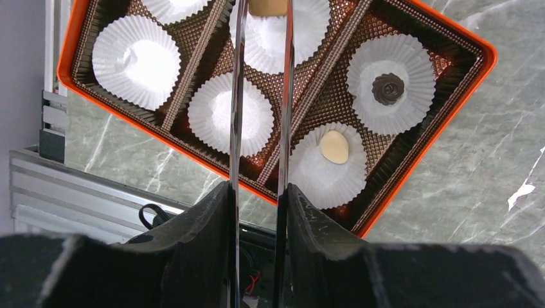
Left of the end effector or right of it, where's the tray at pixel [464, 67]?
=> right
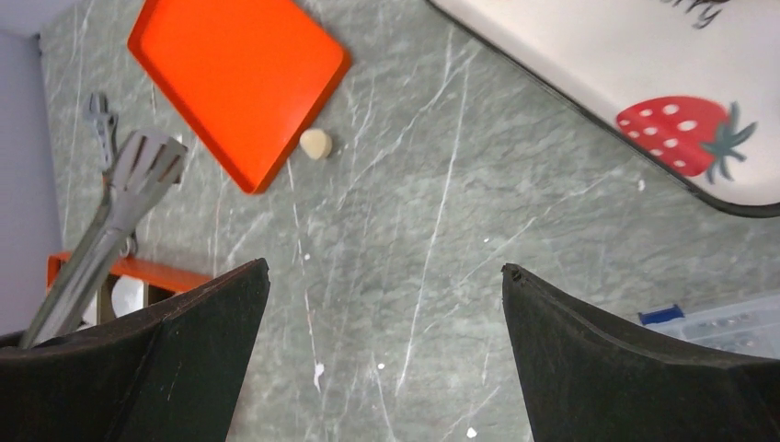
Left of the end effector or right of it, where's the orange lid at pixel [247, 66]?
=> left
